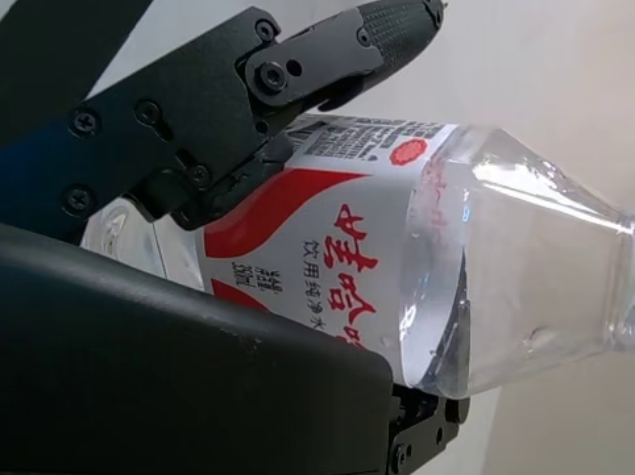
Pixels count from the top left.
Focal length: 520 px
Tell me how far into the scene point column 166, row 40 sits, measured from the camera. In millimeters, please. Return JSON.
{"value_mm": 182}
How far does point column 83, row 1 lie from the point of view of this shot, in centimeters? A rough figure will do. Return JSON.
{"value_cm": 16}
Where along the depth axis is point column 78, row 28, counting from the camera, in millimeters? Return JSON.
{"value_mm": 160}
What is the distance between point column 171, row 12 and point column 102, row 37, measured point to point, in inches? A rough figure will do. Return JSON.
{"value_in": 1}
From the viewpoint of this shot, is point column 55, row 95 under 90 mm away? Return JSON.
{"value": false}
